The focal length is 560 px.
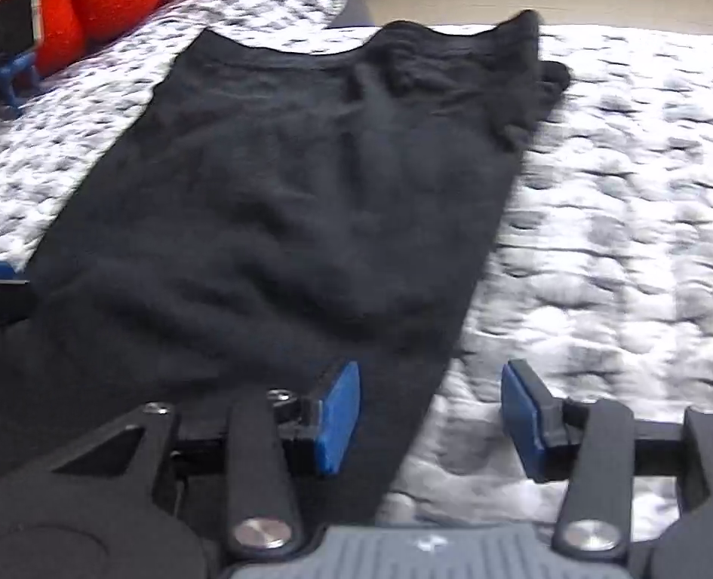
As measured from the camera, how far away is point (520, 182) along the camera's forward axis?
0.238 m

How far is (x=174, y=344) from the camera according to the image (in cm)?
22.0

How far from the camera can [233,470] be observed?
0.244 feet

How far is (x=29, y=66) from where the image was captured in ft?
1.621

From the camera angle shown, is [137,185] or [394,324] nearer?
[394,324]

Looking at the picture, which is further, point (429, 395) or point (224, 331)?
point (224, 331)

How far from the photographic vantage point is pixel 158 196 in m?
0.288

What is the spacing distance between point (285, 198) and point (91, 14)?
49.0cm

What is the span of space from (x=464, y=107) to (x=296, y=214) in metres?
0.104

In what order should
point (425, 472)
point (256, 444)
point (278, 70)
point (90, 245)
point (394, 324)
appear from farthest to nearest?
point (278, 70) > point (90, 245) > point (394, 324) > point (425, 472) > point (256, 444)

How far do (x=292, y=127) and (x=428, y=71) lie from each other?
3.27 inches

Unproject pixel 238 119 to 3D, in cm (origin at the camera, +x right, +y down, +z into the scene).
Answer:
(-7.2, -9.8, 31.6)

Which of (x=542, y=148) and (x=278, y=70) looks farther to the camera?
(x=278, y=70)

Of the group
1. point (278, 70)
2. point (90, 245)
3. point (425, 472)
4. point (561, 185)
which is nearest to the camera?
point (425, 472)

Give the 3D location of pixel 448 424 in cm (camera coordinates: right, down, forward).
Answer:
(2.8, 4.3, 17.2)

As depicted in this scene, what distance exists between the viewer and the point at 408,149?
26.6 centimetres

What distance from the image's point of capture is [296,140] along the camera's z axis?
0.291 metres

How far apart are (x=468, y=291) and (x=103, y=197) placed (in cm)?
22.3

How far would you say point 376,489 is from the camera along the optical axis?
0.514ft

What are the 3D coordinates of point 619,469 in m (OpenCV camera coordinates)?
(0.035, 0.026, 0.068)

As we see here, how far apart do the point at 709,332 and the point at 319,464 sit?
0.143m

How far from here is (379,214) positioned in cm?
24.3

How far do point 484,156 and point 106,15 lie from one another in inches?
21.04
